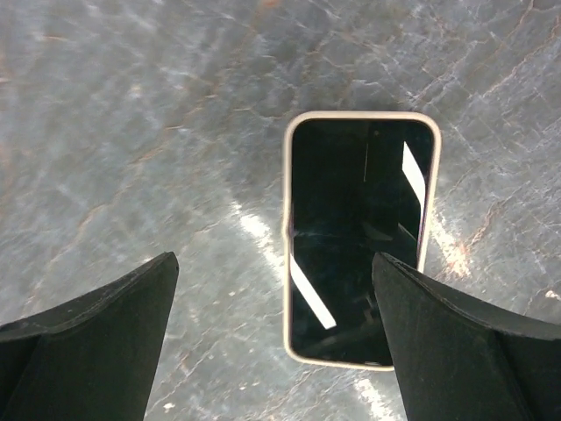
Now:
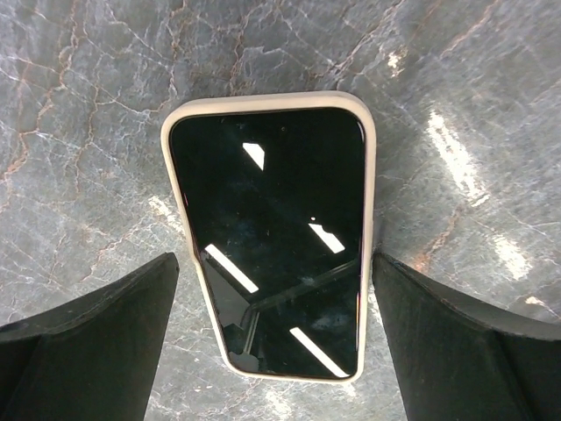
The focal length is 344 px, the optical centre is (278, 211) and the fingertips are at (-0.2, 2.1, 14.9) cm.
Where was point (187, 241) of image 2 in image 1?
[282, 220]
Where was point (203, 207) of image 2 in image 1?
[305, 190]
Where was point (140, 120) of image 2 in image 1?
[264, 124]
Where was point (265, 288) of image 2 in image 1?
[338, 267]
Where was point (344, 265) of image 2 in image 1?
[406, 247]
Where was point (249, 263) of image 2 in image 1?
[329, 242]
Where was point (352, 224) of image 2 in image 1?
[415, 214]
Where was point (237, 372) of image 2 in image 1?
[293, 357]
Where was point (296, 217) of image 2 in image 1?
[374, 204]
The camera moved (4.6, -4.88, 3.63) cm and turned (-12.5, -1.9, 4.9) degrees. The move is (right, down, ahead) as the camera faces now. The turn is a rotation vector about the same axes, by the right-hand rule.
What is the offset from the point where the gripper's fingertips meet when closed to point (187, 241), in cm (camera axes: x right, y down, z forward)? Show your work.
Same point in image 1: (282, 220)
Lens distortion: small
Corrected for the turn = (282, 220) rotated by (12.5, 1.9, -4.9) degrees = (291, 143)
Parallax in x = 291 - 187 = 104 px
Pixels from centre = 291 - 278 = 13 px
Depth = (focal length · move right - pixels from centre · move ahead) / parallax = (344 · 4.6 - 13 · 3.63) / 104 = (1582.4 - 47.19) / 104 = 1535.21 / 104 = 14.8 cm
Right of the camera = (x - centre x) · depth / focal length = (187 - 278) · 14.8 / 344 = -3.9 cm
Down from the camera = (y - centre y) · depth / focal length = (241 - 211) · 14.8 / 344 = 1.3 cm
Offset = (right, down, depth) - fingertips = (-3.9, 1.3, 14.8) - (-0.2, 2.1, 14.9) = (-3.7, -0.8, -0.1) cm
Would closing now pinch that exact spot? maybe
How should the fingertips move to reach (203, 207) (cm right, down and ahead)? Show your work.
Same point in image 1: (305, 190)
Lens distortion: small
Corrected for the turn = (305, 190) rotated by (12.5, 1.9, -4.9) degrees = (313, 109)
Parallax in x = 313 - 203 = 110 px
Pixels from centre = 313 - 278 = 35 px
Depth = (focal length · move right - pixels from centre · move ahead) / parallax = (344 · 4.6 - 35 · 3.63) / 110 = (1582.4 - 127.05) / 110 = 1455.35 / 110 = 13.2 cm
Right of the camera = (x - centre x) · depth / focal length = (203 - 278) · 13.2 / 344 = -2.9 cm
Down from the camera = (y - centre y) · depth / focal length = (207 - 211) · 13.2 / 344 = -0.2 cm
Offset = (right, down, depth) - fingertips = (-2.9, -0.2, 13.2) - (-0.2, 2.1, 14.9) = (-2.7, -2.3, -1.7) cm
Would closing now pinch that exact spot? no
